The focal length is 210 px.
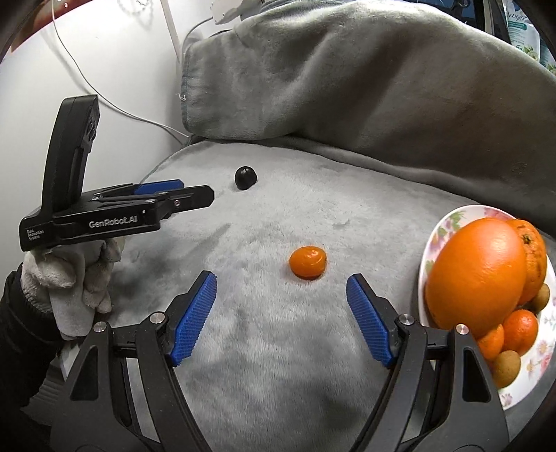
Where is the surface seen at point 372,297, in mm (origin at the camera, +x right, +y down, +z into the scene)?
(43, 36, 88)

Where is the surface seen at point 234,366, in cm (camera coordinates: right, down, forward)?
(-3.2, 10.3, 12.1)

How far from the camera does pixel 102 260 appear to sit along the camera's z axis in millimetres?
136

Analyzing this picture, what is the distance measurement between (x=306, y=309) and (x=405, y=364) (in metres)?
0.10

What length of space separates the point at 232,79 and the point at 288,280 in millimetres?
283

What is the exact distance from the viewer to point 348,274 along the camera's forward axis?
0.516 ft

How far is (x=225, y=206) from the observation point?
0.24m

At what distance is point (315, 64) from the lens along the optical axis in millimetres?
183

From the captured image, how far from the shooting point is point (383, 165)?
0.23 m

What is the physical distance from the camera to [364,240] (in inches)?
6.86

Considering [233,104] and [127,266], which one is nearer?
[127,266]

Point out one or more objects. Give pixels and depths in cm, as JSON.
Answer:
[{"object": "small mandarin", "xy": [308, 261], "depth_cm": 15.5}, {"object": "flowered plate", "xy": [439, 231], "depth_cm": 13.1}]

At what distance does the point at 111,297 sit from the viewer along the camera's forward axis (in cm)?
17.1

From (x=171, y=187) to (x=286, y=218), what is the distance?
0.13 meters

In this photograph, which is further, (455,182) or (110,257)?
(455,182)

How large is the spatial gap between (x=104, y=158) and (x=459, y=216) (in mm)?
472

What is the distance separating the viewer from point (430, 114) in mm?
156

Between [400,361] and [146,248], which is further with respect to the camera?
[146,248]
